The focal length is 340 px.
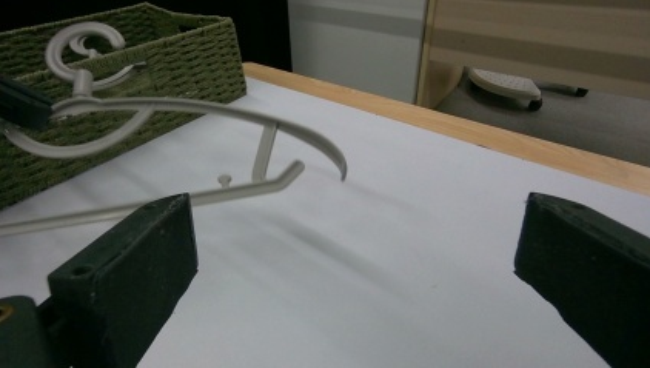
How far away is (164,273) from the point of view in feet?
0.25

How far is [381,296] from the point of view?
0.26 metres

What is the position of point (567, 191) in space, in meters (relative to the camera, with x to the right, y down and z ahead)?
(0.249, 0.008, 0.341)

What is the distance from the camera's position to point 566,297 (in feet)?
0.26

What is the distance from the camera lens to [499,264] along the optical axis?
277 mm

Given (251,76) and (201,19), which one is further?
(251,76)

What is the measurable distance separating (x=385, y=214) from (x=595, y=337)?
0.25 m

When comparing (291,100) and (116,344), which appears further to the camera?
(291,100)

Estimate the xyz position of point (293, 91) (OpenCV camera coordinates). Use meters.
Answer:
(-0.053, -0.155, 0.560)

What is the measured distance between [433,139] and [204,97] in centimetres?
33.7

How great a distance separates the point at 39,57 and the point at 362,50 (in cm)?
126.4

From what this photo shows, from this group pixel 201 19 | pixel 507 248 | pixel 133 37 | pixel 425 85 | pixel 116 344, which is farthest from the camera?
pixel 425 85

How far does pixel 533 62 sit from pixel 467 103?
0.53 meters

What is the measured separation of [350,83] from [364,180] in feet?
4.61

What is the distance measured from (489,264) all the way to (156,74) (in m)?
0.45

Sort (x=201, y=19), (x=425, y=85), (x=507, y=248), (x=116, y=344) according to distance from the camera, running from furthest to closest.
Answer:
(x=425, y=85)
(x=201, y=19)
(x=507, y=248)
(x=116, y=344)

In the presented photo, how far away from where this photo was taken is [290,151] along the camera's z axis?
421mm

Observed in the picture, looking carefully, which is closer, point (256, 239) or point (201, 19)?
point (256, 239)

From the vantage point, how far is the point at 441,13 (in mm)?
1302

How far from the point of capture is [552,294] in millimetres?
84

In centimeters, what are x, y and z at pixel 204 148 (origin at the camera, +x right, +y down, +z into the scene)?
(-15.9, -4.6, 43.7)

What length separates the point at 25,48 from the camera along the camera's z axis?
1.697 ft

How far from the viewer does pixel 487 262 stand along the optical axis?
27.9 centimetres
